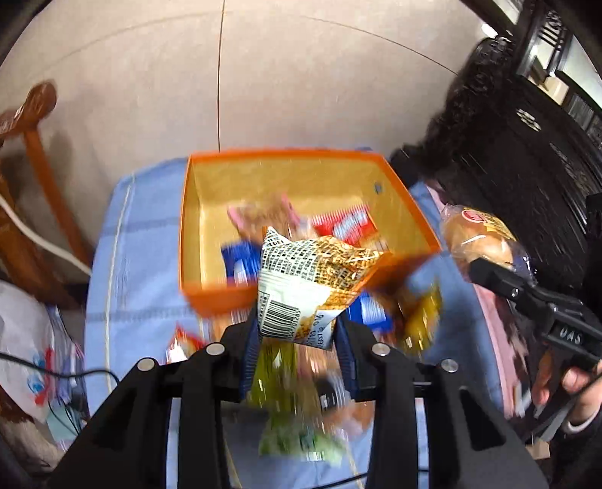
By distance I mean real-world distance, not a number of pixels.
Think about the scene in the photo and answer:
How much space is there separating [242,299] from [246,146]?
0.346 metres

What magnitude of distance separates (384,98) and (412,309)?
1.410ft

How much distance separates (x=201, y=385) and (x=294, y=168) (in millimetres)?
371

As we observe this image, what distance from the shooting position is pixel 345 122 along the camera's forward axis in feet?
1.494

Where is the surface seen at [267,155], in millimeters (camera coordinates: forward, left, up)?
(348, 52, 140)

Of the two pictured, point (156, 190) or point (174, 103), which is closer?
point (174, 103)

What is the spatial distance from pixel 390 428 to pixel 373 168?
440 mm

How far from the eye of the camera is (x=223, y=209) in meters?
0.402

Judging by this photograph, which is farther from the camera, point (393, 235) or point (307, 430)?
point (393, 235)

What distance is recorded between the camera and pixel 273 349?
0.749 feet

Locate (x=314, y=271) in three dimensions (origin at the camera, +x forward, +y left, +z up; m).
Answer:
(0.091, -0.005, -0.010)

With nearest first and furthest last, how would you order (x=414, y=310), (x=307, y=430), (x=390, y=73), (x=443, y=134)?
1. (x=307, y=430)
2. (x=414, y=310)
3. (x=390, y=73)
4. (x=443, y=134)

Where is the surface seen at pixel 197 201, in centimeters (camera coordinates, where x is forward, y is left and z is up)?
(35.9, 17.3, 7.3)

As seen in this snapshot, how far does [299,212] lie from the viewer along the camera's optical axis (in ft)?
1.434

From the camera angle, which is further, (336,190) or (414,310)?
(336,190)

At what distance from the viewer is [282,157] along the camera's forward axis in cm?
35.8

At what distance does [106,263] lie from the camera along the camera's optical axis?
297mm

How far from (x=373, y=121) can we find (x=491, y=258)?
453 millimetres

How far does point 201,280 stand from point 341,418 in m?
0.265

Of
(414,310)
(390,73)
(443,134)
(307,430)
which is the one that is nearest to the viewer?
(307,430)

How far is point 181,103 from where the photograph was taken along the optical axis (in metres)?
0.329

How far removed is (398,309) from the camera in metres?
0.332

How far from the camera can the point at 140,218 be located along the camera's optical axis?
358 millimetres
